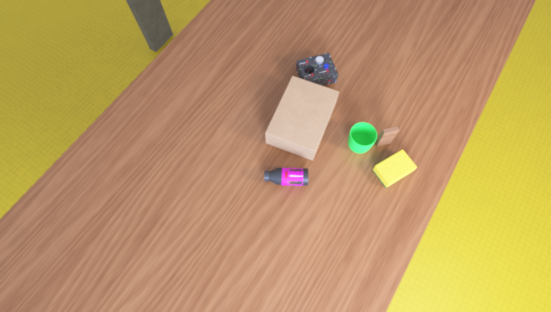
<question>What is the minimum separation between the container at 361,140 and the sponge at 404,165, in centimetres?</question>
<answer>5.2</answer>
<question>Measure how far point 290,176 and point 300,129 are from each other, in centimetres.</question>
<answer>14.2</answer>
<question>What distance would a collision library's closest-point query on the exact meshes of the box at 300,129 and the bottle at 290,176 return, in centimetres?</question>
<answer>4.0</answer>
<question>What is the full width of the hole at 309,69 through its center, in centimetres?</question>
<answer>3.5</answer>
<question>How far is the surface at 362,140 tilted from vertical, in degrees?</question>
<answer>90</answer>
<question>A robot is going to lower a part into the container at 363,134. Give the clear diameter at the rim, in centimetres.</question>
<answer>7.4</answer>
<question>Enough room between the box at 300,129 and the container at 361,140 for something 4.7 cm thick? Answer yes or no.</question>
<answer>yes</answer>
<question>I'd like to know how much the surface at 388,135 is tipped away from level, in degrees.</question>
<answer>89</answer>
